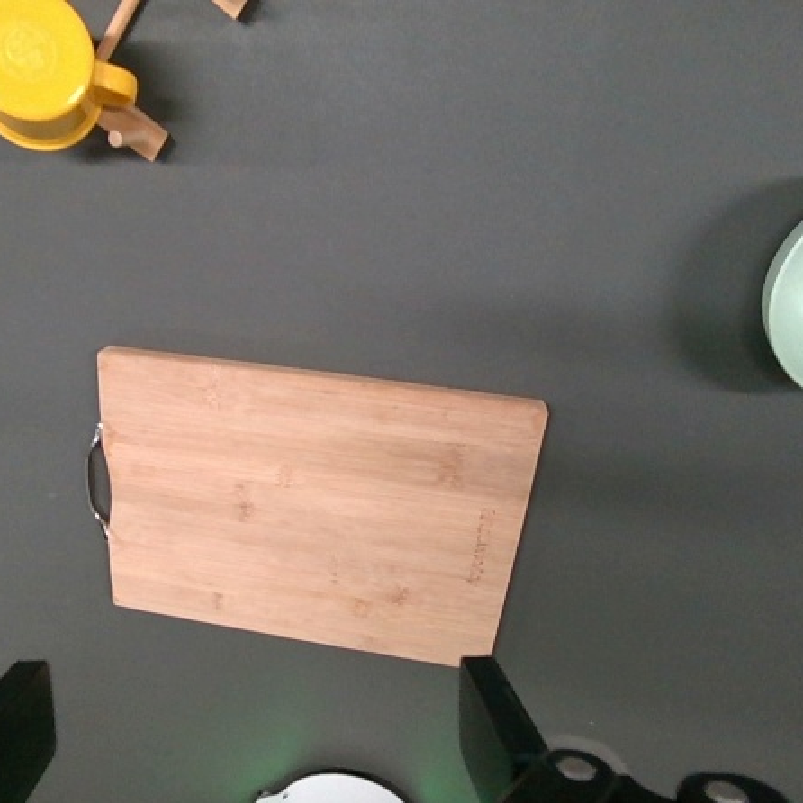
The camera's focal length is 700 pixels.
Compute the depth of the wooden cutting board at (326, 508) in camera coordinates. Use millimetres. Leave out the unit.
541
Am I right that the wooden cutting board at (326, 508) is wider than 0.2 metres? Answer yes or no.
Yes
